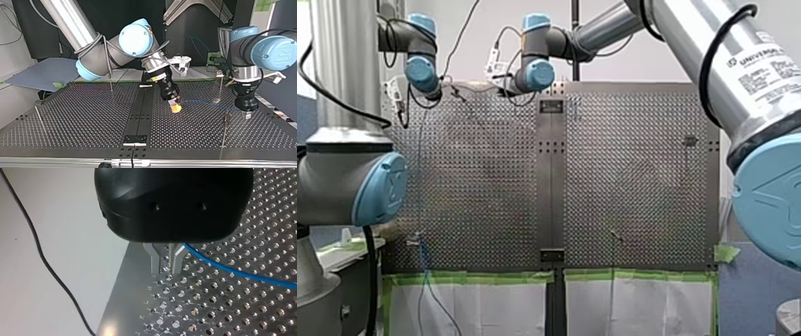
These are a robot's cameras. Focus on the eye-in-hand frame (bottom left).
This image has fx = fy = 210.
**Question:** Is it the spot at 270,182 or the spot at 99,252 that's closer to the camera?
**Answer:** spot at 99,252

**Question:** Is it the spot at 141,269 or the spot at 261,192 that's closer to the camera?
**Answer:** spot at 141,269

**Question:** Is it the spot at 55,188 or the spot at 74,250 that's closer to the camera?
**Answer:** spot at 74,250

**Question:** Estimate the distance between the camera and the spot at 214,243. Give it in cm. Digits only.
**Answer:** 32

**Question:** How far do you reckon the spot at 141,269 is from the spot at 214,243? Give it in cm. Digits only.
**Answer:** 12

